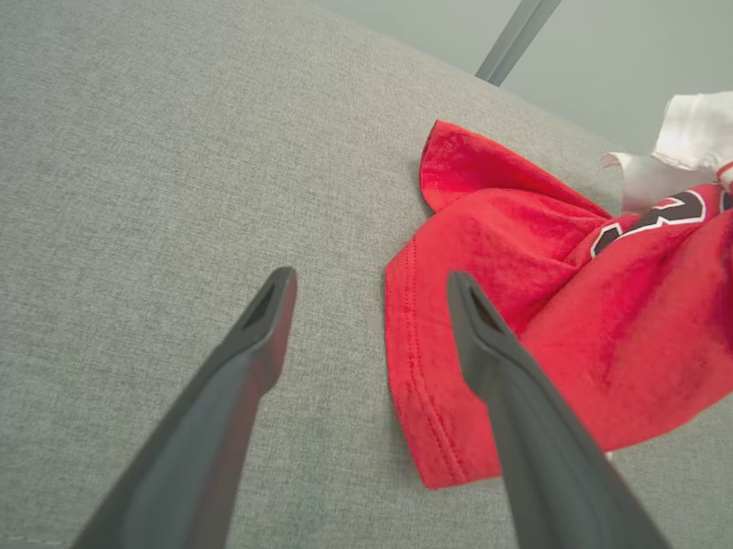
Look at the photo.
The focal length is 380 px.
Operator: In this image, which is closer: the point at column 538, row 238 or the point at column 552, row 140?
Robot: the point at column 538, row 238
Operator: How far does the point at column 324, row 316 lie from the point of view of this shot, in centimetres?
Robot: 18.3 centimetres
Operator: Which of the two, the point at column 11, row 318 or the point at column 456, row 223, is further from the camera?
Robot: the point at column 456, row 223
